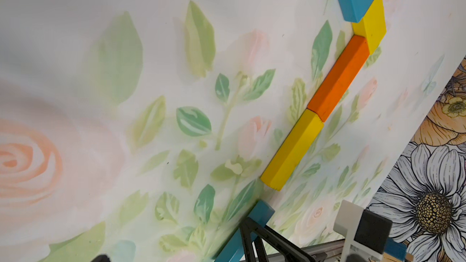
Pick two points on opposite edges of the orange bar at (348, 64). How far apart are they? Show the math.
Actual size ≈ 8.9 cm
Edge pixels: (316, 113), (366, 38)
Size in the image = sqrt((366 - 316)^2 + (113 - 38)^2) = 90 px
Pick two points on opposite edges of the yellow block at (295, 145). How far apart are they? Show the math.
Actual size ≈ 8.6 cm
Edge pixels: (268, 186), (316, 114)
Size in the image = sqrt((316 - 268)^2 + (186 - 114)^2) = 87 px
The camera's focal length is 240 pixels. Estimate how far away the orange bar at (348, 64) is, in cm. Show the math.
Distance from the camera = focal length * actual size / size in the image = 240 * 8.9 / 90 = 23.7 cm
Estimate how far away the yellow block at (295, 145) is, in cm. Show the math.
Distance from the camera = focal length * actual size / size in the image = 240 * 8.6 / 87 = 23.7 cm
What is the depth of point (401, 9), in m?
0.292
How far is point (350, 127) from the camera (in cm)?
34.7
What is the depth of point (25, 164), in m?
0.121
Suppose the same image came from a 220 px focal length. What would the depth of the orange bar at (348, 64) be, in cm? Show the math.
Distance from the camera = focal length * actual size / size in the image = 220 * 8.9 / 90 = 21.8 cm
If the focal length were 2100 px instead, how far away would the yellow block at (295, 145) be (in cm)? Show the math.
Distance from the camera = focal length * actual size / size in the image = 2100 * 8.6 / 87 = 207.6 cm
